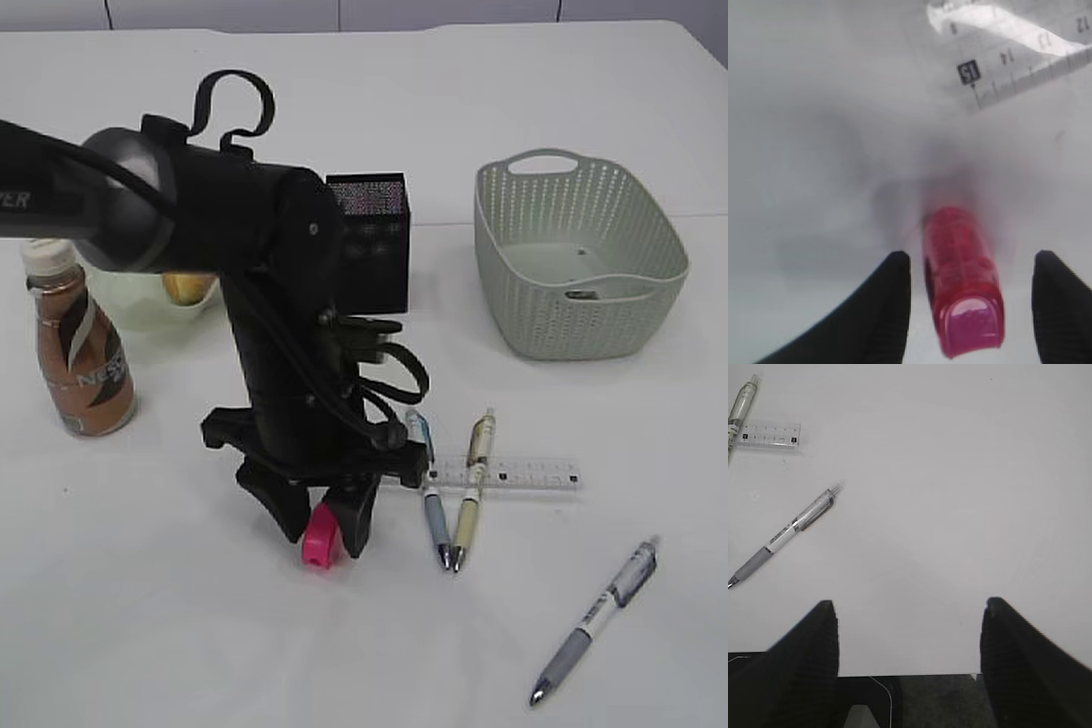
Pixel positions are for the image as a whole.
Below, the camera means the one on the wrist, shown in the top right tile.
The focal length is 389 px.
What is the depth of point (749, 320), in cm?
12.9
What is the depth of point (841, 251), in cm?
12.4
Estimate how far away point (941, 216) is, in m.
0.120
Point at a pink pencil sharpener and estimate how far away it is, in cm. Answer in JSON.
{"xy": [960, 277], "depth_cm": 9.9}
